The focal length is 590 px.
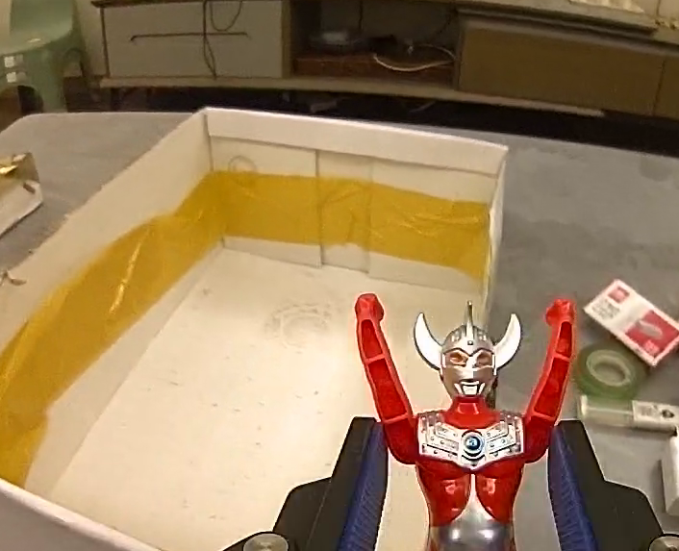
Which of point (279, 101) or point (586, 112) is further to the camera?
point (279, 101)

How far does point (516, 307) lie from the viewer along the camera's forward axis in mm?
423

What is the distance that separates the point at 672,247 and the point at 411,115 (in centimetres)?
141.8

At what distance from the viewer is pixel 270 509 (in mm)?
298

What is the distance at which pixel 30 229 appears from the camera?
0.535 m

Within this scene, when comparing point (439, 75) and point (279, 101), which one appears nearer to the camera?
point (439, 75)

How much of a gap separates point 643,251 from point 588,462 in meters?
0.446

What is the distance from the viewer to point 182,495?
1.003ft

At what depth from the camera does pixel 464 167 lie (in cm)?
37.0

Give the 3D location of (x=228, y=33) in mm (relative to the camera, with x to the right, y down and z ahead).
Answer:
(-344, -690, 1601)

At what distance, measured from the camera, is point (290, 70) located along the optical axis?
1675 millimetres

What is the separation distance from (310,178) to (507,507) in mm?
336

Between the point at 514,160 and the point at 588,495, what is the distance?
574 mm

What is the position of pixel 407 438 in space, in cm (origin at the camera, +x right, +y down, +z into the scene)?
(1.3, 3.3, 11.5)

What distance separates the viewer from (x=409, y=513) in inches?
11.53

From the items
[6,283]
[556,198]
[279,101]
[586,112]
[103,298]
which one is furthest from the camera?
[279,101]

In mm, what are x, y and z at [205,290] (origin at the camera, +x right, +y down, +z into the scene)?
(-103, 11, 446)

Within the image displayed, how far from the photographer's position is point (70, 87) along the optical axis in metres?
2.003

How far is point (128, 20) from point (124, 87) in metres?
0.234

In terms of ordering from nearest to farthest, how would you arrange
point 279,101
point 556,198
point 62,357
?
point 62,357
point 556,198
point 279,101

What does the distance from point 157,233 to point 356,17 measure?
1656 millimetres

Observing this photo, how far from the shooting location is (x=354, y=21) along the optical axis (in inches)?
72.26

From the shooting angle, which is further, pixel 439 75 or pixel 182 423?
pixel 439 75
